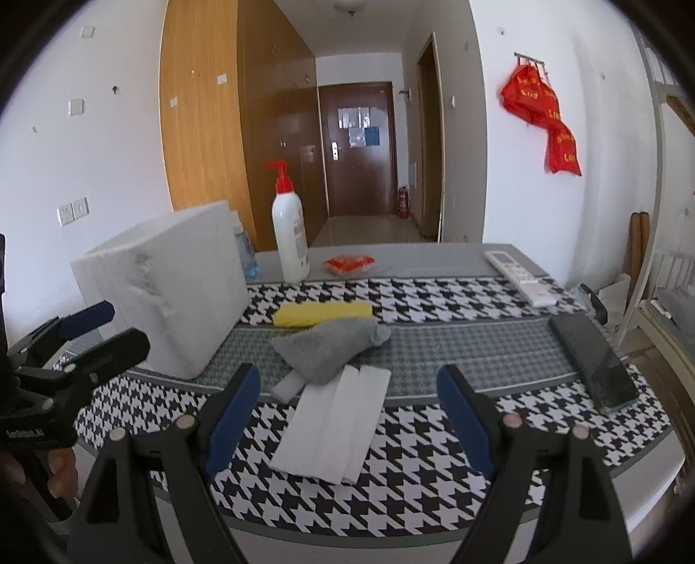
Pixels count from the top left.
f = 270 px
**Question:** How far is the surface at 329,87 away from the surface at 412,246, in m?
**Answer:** Around 3.670 meters.

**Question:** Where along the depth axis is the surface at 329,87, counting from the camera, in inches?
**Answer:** 113.3 inches or so.

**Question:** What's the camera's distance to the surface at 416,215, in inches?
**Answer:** I'd estimate 120.0 inches.

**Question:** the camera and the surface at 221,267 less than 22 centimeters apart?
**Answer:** nope

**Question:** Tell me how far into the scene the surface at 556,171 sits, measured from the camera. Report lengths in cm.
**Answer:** It's 94.4 centimeters away.

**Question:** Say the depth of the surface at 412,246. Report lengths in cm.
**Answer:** I'd say 54.2 centimeters.

